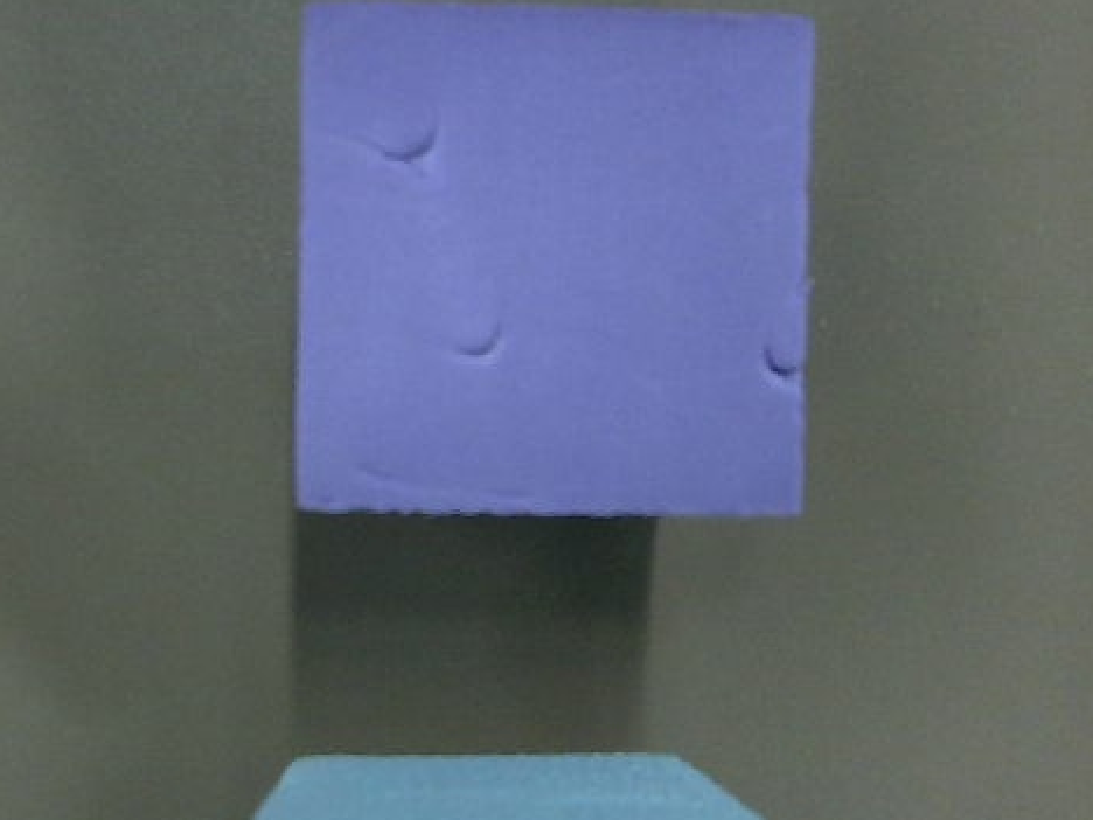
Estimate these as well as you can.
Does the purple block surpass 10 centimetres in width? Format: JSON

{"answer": false}

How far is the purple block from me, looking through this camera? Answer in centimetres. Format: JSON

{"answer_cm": 12.7}

